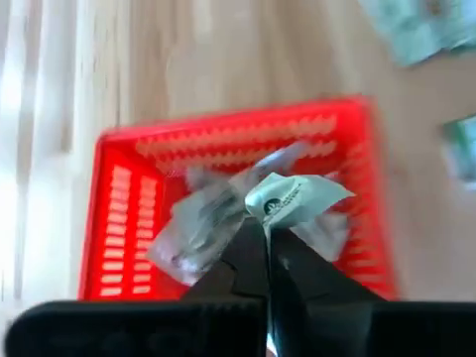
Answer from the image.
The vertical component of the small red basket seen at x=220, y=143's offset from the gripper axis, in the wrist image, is 13 mm up.
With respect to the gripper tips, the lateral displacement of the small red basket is 20 mm left.
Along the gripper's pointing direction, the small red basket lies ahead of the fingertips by 86 mm.
